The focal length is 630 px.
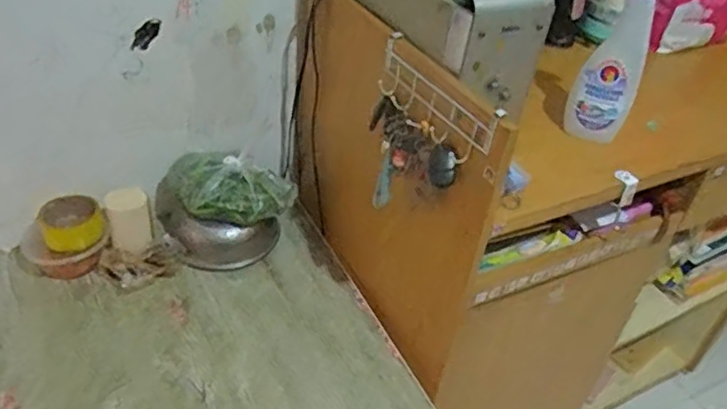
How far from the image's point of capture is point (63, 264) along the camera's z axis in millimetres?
1131

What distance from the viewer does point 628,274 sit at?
4.045ft

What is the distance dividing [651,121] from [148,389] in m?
0.959

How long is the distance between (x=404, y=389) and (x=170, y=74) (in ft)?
2.285

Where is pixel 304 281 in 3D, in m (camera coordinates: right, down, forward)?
(-0.111, 0.145, 1.189)

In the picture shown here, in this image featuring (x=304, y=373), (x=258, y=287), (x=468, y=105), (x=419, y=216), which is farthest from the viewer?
(x=258, y=287)

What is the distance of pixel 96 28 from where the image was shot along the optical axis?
105.4 cm

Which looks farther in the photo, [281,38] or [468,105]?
[281,38]

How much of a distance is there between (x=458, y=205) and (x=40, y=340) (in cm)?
70.4

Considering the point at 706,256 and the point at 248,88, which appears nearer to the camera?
the point at 248,88

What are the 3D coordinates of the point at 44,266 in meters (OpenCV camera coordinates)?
(-0.566, 0.109, 1.120)

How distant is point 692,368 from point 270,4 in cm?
153.4

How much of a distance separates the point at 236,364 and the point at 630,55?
785 millimetres

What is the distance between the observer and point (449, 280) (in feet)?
3.114

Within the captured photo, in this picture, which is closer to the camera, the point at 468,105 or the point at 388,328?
the point at 468,105

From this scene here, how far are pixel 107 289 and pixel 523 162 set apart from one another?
0.762 meters

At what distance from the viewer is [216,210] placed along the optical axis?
1.147 m

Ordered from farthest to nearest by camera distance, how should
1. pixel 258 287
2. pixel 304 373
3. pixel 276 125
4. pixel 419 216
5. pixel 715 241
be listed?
pixel 715 241, pixel 276 125, pixel 258 287, pixel 304 373, pixel 419 216

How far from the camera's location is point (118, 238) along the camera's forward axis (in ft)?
3.799

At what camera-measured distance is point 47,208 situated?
3.785ft

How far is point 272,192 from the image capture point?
115.8 centimetres

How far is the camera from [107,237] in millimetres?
1157

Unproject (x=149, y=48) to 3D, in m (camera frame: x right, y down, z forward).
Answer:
(-0.374, -0.273, 1.106)
